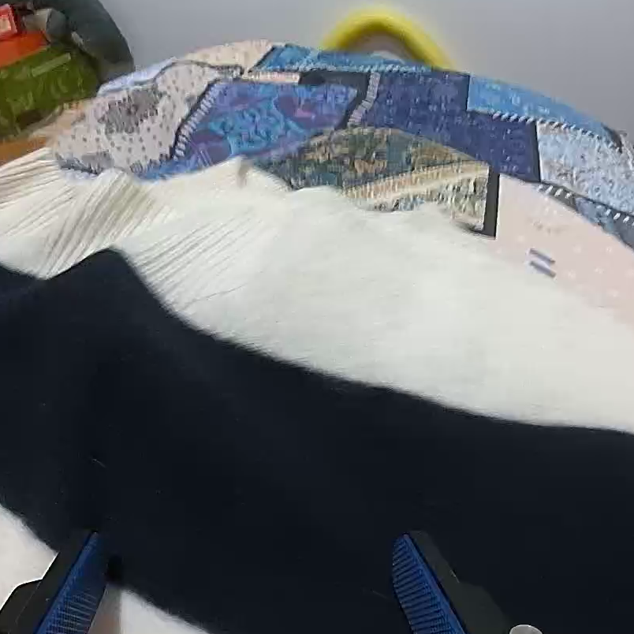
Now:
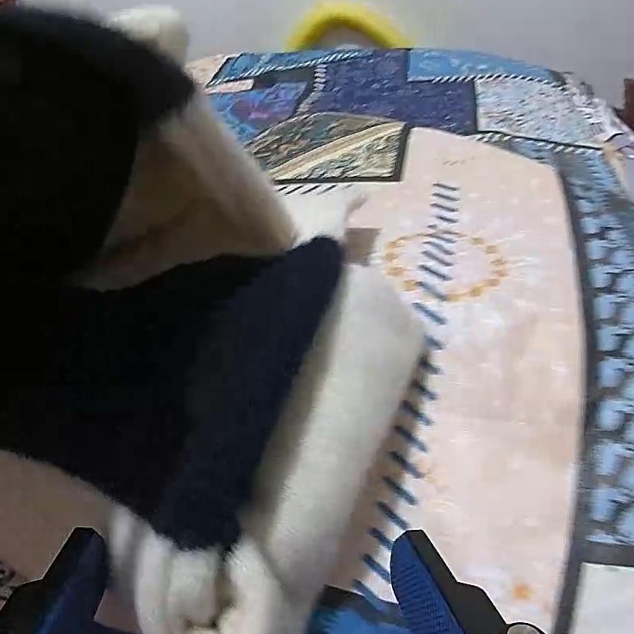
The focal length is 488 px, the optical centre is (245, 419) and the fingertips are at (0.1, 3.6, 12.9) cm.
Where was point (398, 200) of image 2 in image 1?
[500, 263]
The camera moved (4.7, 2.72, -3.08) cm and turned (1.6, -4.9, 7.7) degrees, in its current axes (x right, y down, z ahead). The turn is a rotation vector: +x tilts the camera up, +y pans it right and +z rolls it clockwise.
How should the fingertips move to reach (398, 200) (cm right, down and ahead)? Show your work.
In image 1: (500, 263)
Lens distortion: too large to triangulate
Depth by eye ≈ 22.7 cm
Right of the camera ≈ 8.0 cm
Down from the camera ≈ -11.4 cm
From the fingertips = (right, down, depth) - fingertips = (8.0, -11.4, 22.7) - (0.1, 3.6, 12.9) = (7.9, -15.0, 9.8) cm
Would closing now pinch that exact spot? no
